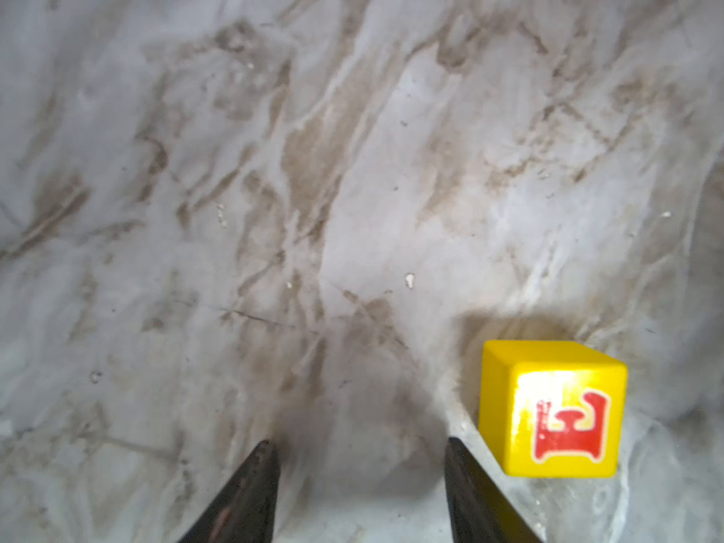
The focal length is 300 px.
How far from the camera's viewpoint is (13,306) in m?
0.093

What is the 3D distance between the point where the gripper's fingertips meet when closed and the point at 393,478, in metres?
0.014

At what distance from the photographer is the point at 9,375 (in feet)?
0.311

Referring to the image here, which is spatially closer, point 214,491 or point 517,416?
point 517,416

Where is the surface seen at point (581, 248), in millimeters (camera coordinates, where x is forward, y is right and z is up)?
(90, 65, 6)

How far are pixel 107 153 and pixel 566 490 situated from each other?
171 millimetres

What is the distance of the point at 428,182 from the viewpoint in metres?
0.089

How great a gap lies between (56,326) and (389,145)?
11.3cm

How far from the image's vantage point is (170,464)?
0.097 m

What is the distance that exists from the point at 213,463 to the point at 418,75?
4.97 inches

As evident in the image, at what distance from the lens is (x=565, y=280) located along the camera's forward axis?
91 millimetres

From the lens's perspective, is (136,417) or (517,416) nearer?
(517,416)

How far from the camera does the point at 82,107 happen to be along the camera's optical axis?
0.289 feet

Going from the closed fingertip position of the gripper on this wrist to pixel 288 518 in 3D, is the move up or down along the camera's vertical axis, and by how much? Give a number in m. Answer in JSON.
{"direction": "down", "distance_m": 0.022}

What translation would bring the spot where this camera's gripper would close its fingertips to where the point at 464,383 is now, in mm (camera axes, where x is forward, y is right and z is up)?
(0, 32, 21)

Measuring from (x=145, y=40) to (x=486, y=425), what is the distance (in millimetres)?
140

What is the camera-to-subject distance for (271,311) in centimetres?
9.2

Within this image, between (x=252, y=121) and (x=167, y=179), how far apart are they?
30 millimetres

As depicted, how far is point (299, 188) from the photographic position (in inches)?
3.52

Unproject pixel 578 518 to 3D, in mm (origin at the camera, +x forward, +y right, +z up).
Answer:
(97, 71, -75)

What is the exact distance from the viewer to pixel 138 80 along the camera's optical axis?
0.287 feet

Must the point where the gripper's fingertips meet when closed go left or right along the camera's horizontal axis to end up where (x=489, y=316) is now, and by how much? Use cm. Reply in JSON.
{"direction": "right", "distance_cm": 3.8}

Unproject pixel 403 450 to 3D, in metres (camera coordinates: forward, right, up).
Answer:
(0.095, 0.013, -0.054)

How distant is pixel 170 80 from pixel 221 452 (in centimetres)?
10.5
